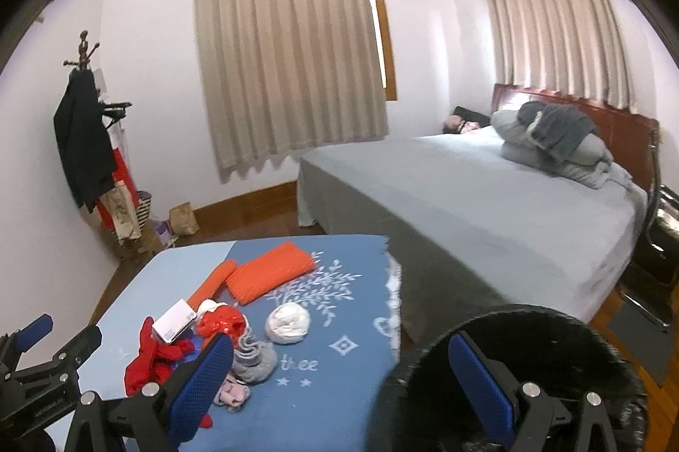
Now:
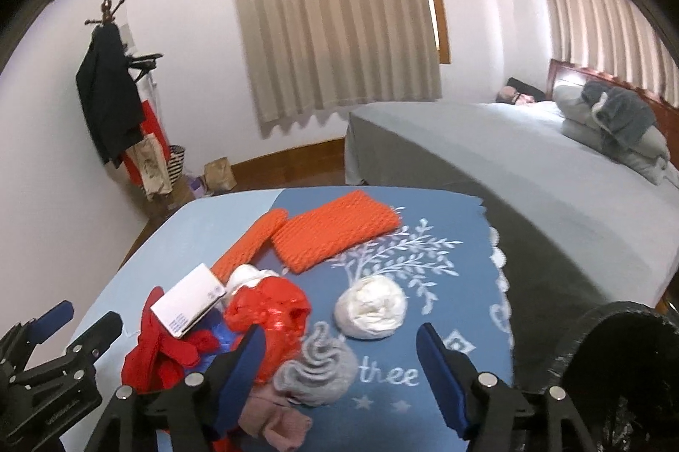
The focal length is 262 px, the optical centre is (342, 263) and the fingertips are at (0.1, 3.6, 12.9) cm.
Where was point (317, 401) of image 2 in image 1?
[251, 377]
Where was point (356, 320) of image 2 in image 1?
[275, 330]
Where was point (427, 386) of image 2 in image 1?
[323, 370]
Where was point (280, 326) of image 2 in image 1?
[226, 330]
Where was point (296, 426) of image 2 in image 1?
[239, 390]
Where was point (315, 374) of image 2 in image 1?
[245, 356]
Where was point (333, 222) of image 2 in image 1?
[269, 267]
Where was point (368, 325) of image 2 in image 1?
[283, 333]
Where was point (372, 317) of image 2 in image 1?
[285, 328]
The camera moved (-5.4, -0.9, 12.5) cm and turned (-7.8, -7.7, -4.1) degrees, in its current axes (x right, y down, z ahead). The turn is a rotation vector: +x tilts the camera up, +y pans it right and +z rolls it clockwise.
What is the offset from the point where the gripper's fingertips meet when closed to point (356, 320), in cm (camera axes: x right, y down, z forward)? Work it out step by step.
In image 1: (275, 330)
Lens distortion: too large to triangulate
Depth by eye: about 19.6 cm
Right of the camera = (x - centre x) * depth / focal length = (356 - 342) * 19.6 / 262 = 1.0 cm
Down from the camera = (y - centre y) * depth / focal length = (320 - 263) * 19.6 / 262 = 4.3 cm
From the fingertips = (right, down, depth) - fingertips = (1.0, 4.3, 19.6) - (0.1, 3.6, 12.9) = (0.9, 0.7, 6.7) cm
Would closing now pinch that exact spot? no
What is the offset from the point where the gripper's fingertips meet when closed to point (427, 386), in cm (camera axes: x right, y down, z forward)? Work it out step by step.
In image 1: (323, 370)
Lens distortion: too large to triangulate
Depth by eye: about 17.2 cm
Right of the camera: about 6.3 cm
Down from the camera: about 9.2 cm
From the fingertips = (right, down, depth) - fingertips = (6.3, 9.2, 17.2) - (0.1, 3.6, 12.9) = (6.2, 5.6, 4.3) cm
Would closing now pinch that exact spot? no
